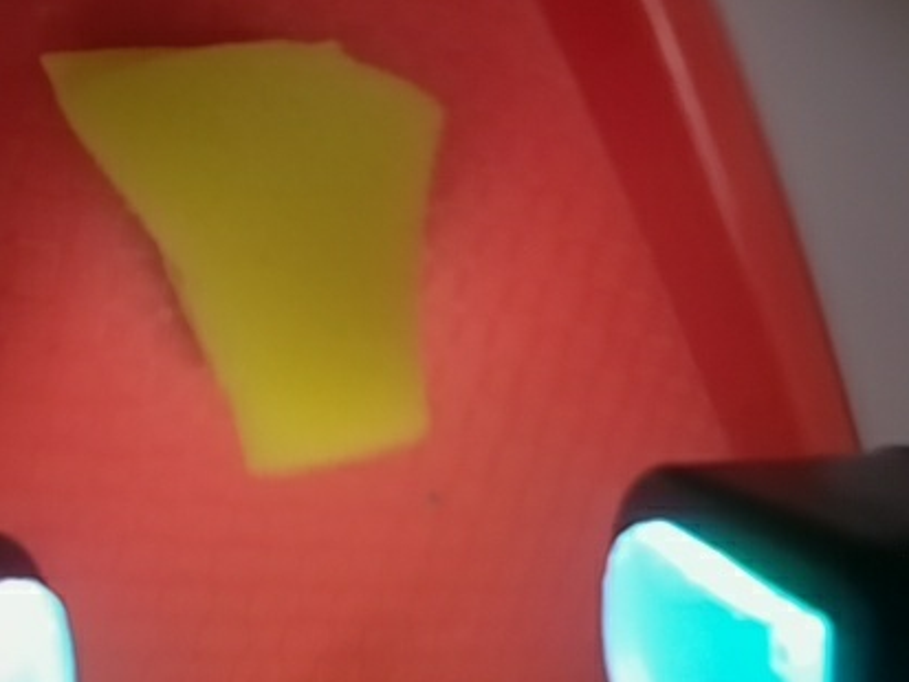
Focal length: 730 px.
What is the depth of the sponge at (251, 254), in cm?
12.8
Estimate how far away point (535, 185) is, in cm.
13.3
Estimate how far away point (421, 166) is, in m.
0.125
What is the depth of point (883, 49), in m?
0.141
